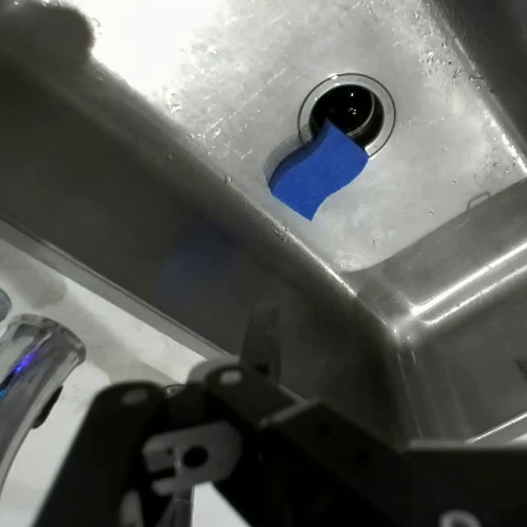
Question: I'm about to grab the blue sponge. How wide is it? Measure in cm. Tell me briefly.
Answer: In reality, the blue sponge is 6.9 centimetres wide.

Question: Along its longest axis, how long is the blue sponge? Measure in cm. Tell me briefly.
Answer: Along its longest axis, the blue sponge measures 11.2 centimetres.

